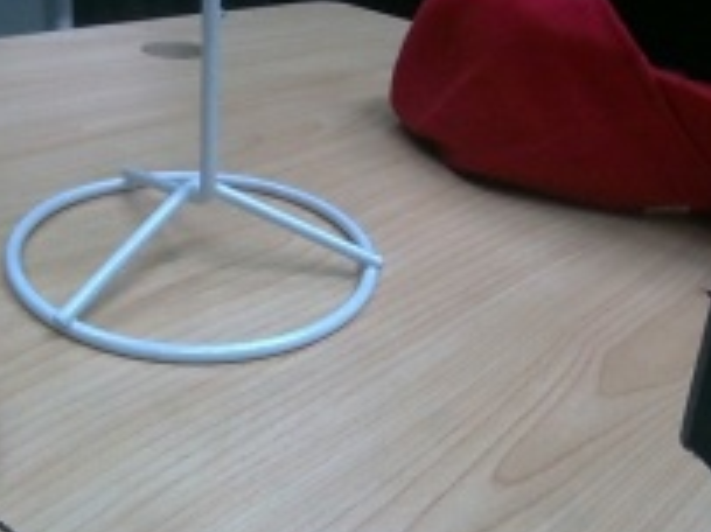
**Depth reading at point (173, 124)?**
around 0.403 m

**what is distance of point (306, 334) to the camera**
around 0.242 m

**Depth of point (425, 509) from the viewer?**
around 0.192 m

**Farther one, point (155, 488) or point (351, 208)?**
point (351, 208)

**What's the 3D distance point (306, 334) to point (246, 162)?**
around 0.152 m

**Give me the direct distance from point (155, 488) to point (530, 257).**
around 0.190 m

